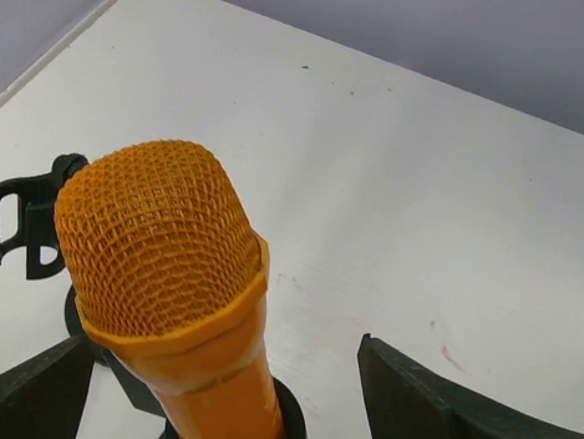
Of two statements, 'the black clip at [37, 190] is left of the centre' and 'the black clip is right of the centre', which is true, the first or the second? The first
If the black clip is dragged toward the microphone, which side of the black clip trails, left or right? Left
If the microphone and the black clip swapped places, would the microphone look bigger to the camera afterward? No
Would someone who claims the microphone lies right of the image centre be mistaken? Yes
